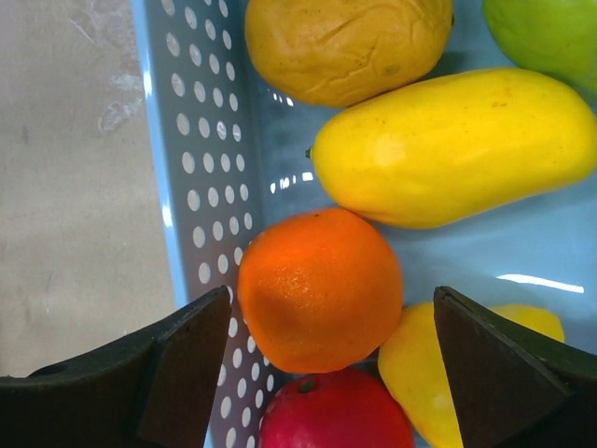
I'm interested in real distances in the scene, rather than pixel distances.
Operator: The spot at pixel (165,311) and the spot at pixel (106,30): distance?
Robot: 168mm
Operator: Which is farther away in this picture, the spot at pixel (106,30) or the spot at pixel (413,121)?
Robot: the spot at pixel (106,30)
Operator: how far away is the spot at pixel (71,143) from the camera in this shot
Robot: 259mm
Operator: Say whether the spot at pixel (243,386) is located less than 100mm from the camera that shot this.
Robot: no
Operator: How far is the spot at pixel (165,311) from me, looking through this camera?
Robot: 259mm
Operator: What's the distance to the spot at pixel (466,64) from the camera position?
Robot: 191mm
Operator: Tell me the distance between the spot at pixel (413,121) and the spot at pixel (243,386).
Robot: 139mm
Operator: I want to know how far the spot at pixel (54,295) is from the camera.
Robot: 278mm
